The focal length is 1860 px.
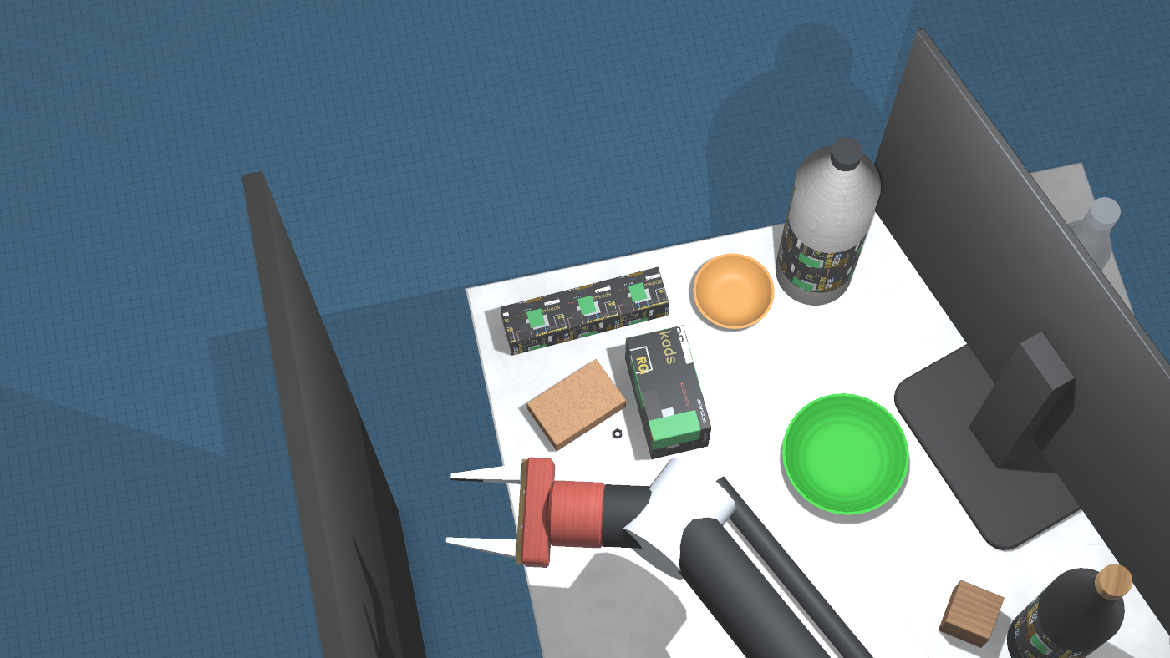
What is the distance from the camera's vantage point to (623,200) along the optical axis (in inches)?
123.69

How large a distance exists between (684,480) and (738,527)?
0.839ft

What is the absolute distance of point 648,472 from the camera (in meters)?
2.044

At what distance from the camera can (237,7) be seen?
327.8 cm

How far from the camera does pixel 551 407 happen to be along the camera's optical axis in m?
2.045

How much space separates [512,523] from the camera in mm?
2948

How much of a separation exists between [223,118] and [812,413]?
1519 mm

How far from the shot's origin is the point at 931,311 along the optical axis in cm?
210.7

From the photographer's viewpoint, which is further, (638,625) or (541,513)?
(638,625)

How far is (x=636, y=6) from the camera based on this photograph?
327.2 cm

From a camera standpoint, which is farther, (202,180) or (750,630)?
(202,180)

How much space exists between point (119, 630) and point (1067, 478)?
1.589m

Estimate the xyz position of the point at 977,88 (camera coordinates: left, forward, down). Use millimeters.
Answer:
(-677, 3210, -415)

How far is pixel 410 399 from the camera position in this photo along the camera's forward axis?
302.2 cm

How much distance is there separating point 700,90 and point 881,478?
1322 millimetres

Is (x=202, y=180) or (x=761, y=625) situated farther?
(x=202, y=180)

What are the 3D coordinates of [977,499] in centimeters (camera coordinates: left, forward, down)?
(-42.6, 202.0, 18.6)
